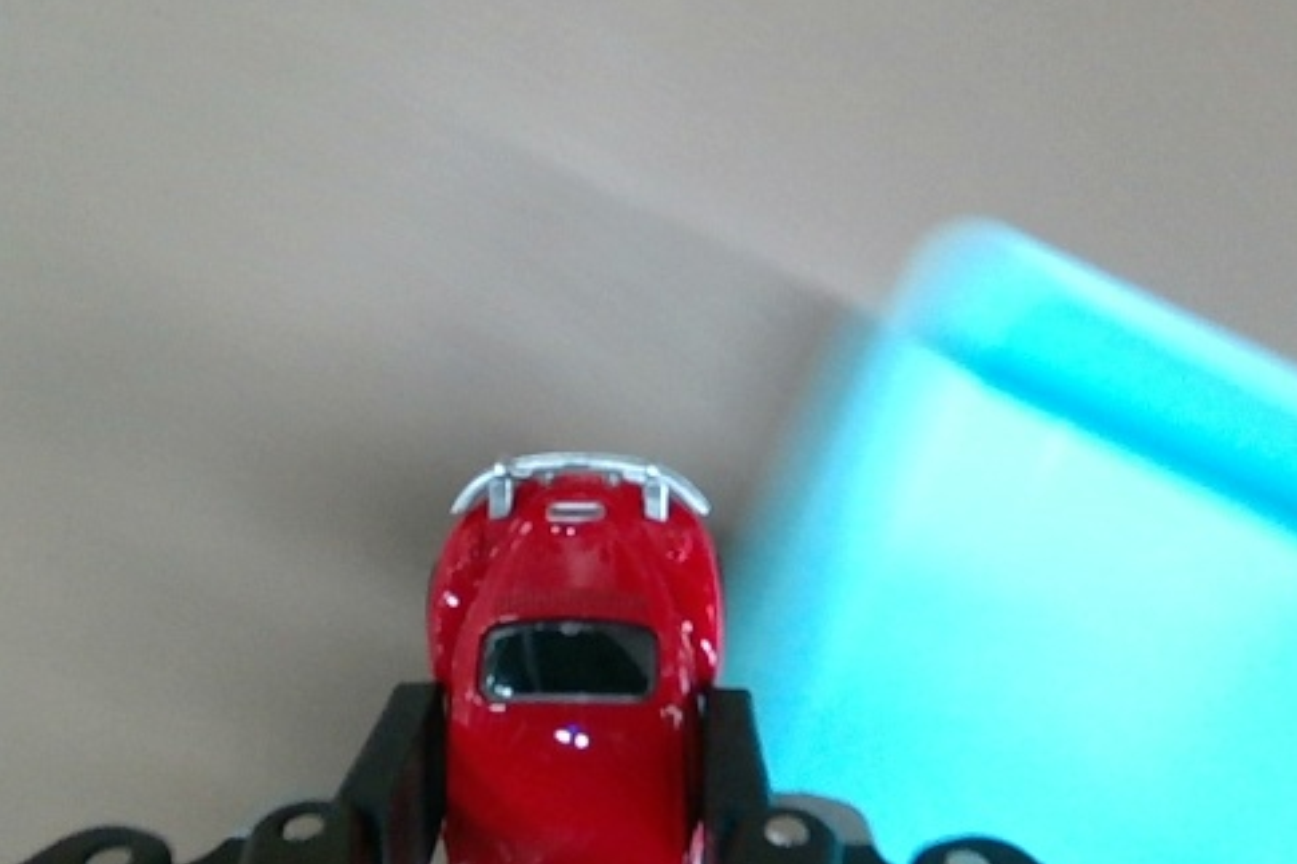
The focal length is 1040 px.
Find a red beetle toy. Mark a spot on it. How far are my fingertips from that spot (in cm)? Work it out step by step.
Where the fingertips would meet: at (577, 750), depth ~ 16.4 cm
Red beetle toy: at (576, 589), depth ~ 15.1 cm
Forward = object depth - fingertip depth = 15.1 - 16.4 = -1.3 cm
Right of the fingertips ~ 0.1 cm
Down from the fingertips ~ -2.8 cm
Straight-line distance = sqrt(forward**2 + right**2 + down**2) = sqrt((-1.3)**2 + 0.1**2 + (-2.8)**2) = 3.1 cm
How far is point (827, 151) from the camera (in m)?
0.289
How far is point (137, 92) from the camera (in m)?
0.280
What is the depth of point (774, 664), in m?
0.292
